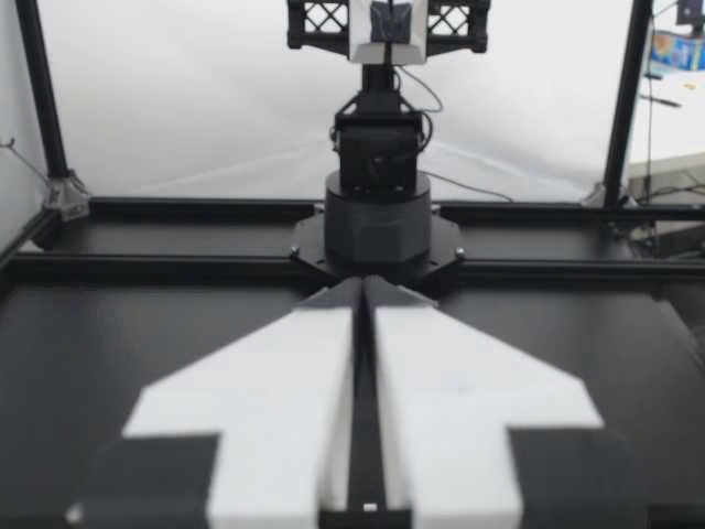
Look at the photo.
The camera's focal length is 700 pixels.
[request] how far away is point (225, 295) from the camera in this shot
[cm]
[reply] 71 cm
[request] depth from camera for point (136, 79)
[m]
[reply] 0.91 m
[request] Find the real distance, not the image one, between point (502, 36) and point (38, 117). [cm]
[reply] 58 cm
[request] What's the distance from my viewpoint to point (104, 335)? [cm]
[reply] 65 cm
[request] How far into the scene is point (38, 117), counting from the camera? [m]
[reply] 0.86 m
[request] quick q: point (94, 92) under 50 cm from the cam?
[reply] no
